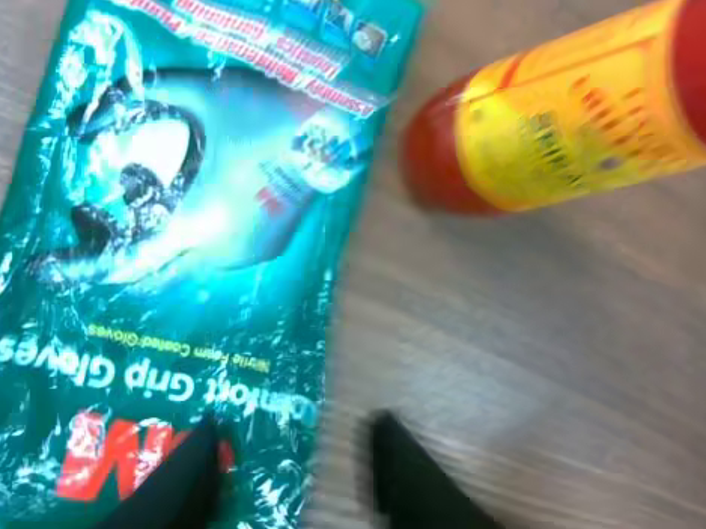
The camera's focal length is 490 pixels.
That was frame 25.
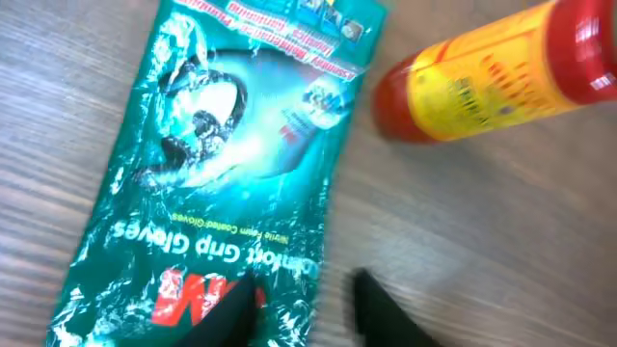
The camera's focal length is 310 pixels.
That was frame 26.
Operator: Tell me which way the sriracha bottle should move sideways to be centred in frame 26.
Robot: left
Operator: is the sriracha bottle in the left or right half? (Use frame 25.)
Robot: right
